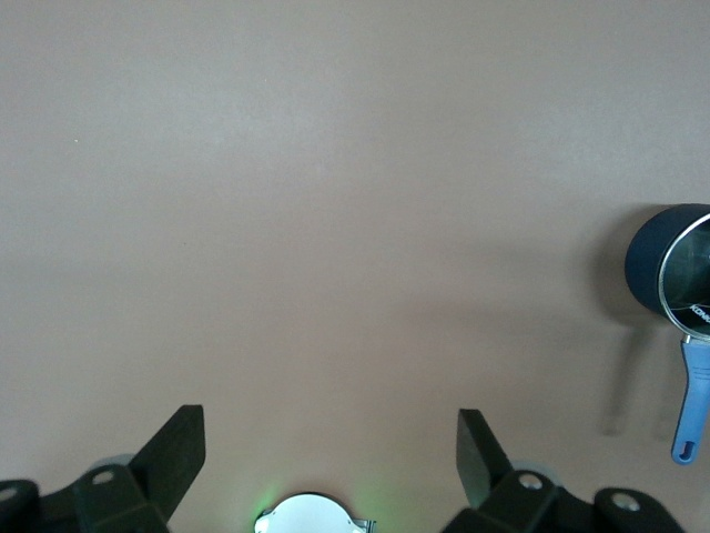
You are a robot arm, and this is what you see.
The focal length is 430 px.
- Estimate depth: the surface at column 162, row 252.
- about 25.2 inches
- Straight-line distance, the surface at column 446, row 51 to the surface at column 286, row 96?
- about 8.7 inches
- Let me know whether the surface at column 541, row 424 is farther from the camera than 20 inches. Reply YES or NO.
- YES
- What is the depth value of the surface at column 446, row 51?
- about 22.1 inches
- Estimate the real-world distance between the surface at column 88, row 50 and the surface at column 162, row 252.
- about 11.5 inches
